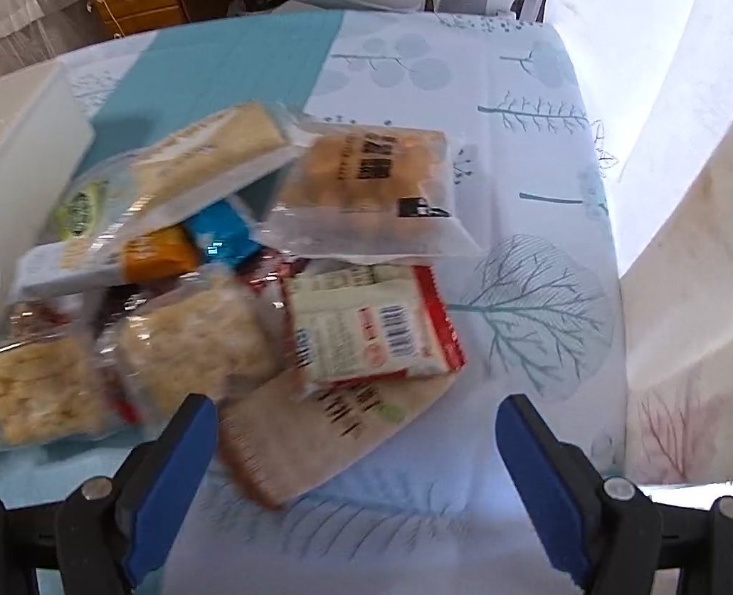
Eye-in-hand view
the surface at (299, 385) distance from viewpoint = 7.5 inches.
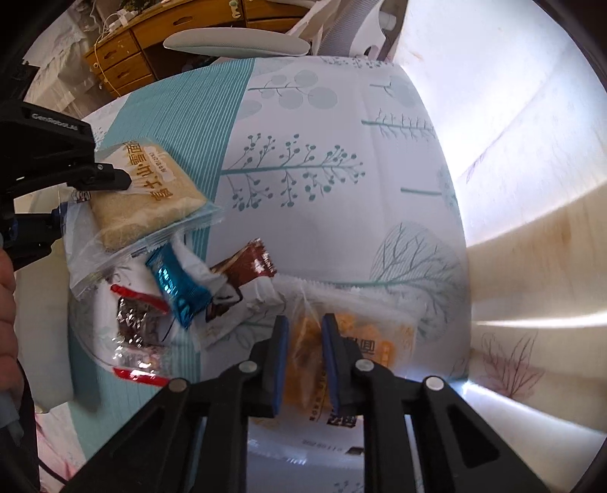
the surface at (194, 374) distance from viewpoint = 6.1 inches.
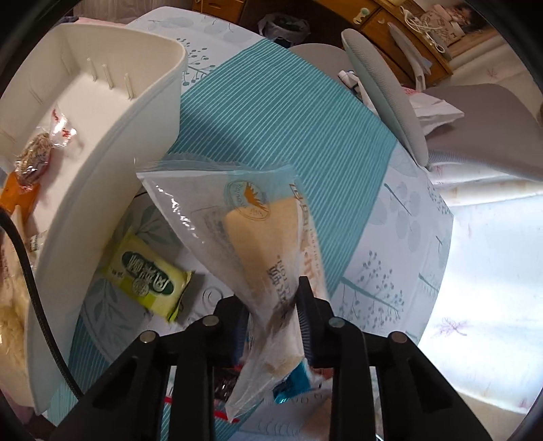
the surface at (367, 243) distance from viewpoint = 8.1 inches.
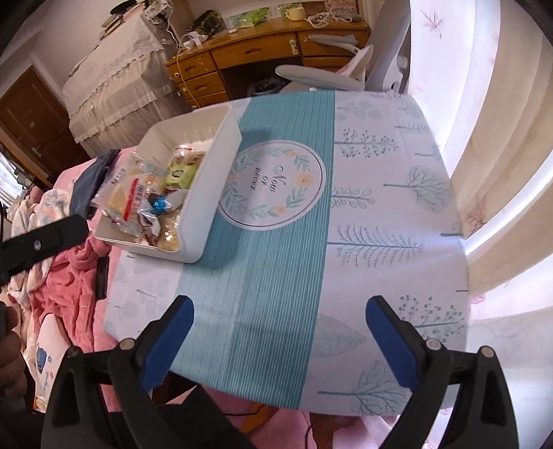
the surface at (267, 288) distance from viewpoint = 11.9 inches.
